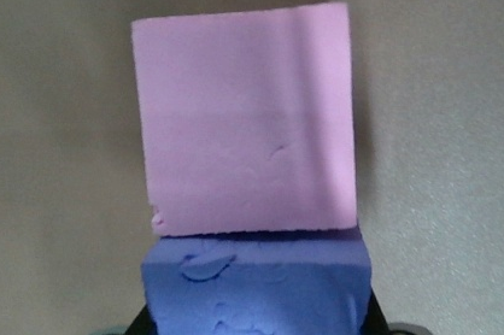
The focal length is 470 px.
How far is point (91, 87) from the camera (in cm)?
19.3
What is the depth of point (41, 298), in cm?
20.7
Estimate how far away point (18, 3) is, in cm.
19.0
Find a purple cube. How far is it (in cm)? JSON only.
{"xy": [258, 310], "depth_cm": 12.8}
